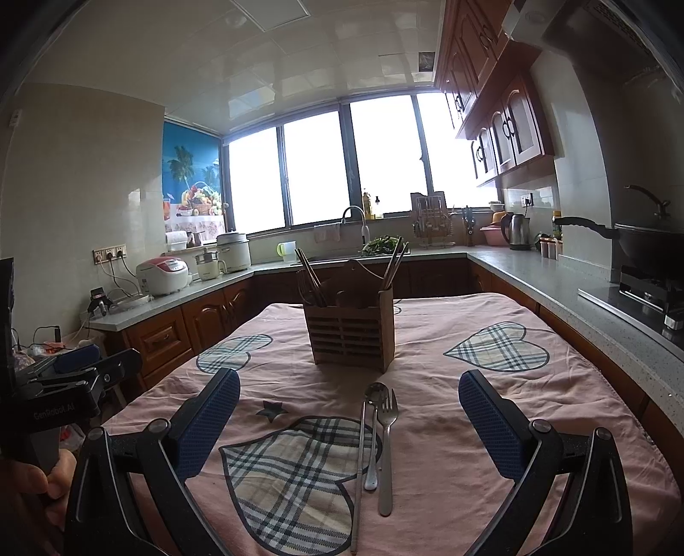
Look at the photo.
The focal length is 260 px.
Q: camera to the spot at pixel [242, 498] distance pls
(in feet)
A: That's 0.6 ft.
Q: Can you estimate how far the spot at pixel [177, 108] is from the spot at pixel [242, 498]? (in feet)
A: Looks like 8.2 ft.
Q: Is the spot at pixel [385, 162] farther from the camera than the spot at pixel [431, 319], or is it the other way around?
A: The spot at pixel [385, 162] is the farther one.
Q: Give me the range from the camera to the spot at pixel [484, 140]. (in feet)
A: Looks like 4.6 ft.
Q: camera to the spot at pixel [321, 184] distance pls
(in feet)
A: Close to 7.6 ft.
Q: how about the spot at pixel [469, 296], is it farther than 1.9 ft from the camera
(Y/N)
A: Y
